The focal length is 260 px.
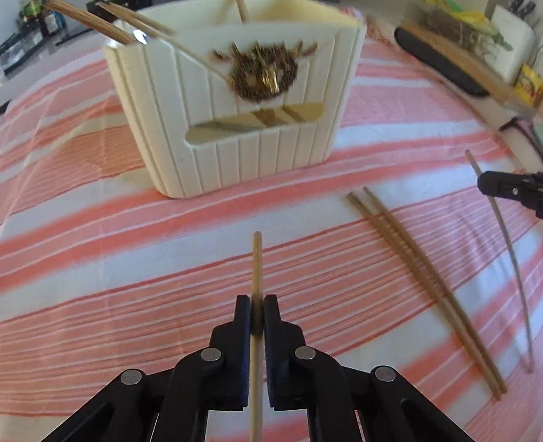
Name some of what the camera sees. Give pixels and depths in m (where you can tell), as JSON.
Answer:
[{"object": "pale chopstick", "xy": [256, 261]}, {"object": "cream utensil holder", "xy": [231, 106], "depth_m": 0.138}]

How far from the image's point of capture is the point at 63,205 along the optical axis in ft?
0.58

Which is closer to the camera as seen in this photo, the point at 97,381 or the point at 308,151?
the point at 97,381

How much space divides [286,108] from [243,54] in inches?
2.02

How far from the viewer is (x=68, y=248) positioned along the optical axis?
0.514ft

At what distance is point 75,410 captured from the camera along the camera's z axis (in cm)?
9.7

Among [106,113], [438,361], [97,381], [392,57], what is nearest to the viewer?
[97,381]

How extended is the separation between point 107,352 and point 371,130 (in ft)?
1.01

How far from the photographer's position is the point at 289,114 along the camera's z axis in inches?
6.34

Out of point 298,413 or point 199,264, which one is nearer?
point 298,413

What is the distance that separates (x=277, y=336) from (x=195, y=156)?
0.404ft

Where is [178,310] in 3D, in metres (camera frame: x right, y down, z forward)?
(-0.057, 0.055, 0.146)

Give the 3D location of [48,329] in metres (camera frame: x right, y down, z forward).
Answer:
(-0.161, 0.077, 0.123)

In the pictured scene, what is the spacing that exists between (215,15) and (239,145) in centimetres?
13.5

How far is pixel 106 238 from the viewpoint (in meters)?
0.17

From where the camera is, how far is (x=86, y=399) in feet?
0.34

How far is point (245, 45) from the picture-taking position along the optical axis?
0.11 meters

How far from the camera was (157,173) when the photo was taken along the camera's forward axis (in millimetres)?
167
